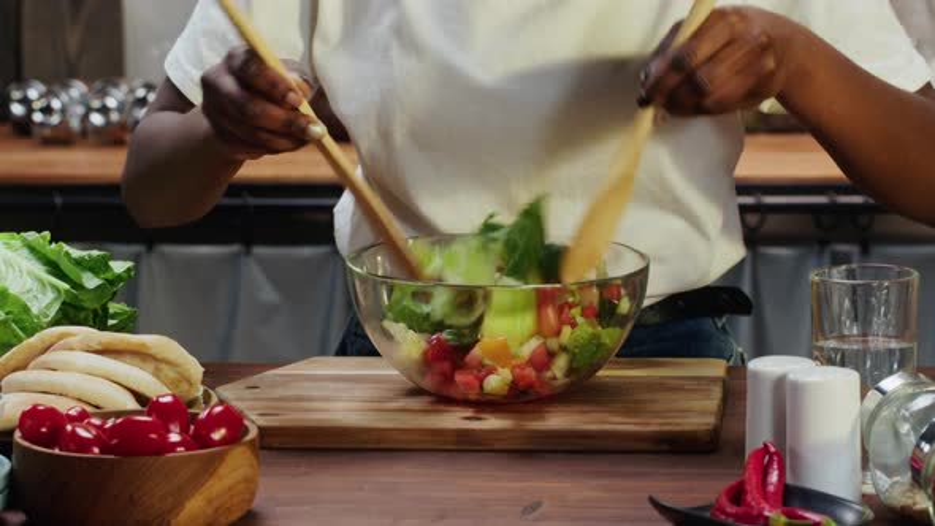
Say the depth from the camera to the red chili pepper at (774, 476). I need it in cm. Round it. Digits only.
149
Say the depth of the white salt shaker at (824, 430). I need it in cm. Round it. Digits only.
153
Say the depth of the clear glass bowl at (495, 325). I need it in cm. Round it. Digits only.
172
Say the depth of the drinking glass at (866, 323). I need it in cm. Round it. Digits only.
168
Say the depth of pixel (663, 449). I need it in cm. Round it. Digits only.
168
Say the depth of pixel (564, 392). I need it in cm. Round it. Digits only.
180
